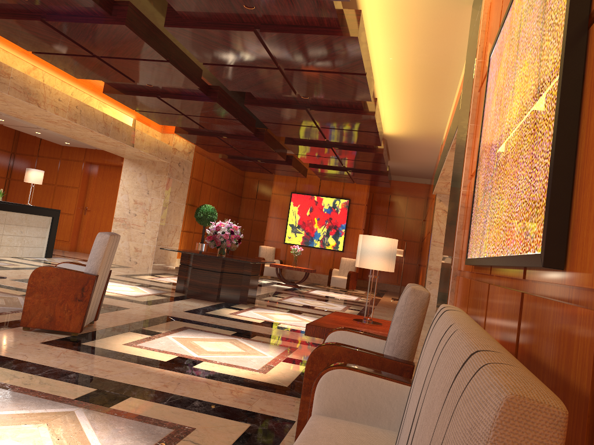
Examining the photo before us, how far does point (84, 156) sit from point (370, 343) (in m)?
13.8

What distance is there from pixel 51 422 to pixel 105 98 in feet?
29.9

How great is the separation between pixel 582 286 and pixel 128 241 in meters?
12.9

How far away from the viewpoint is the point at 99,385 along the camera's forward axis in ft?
11.1

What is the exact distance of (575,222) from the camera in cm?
141

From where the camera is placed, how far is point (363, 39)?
224 inches

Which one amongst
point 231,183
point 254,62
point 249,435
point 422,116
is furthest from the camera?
point 231,183

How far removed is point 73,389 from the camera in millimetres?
3241

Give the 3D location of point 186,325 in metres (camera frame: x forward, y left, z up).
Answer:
(5.99, 1.29, -1.44)

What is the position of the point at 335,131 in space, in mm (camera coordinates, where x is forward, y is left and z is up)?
(9424, -707, 1298)

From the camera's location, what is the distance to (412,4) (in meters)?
6.21

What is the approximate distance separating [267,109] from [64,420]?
650 centimetres

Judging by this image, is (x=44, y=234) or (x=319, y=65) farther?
(x=44, y=234)

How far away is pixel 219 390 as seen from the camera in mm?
3648

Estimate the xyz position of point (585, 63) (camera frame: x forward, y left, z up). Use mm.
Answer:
(1504, -843, 406)

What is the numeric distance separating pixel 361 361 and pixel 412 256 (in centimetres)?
1607

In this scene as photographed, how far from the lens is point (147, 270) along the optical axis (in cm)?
1253

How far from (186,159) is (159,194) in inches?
56.8

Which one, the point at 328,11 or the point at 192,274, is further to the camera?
the point at 192,274

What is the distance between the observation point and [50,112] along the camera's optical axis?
8727 mm

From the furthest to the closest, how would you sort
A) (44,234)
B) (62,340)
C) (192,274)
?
1. (44,234)
2. (192,274)
3. (62,340)

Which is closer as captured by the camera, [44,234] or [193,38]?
[193,38]

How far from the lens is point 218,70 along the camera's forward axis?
691cm
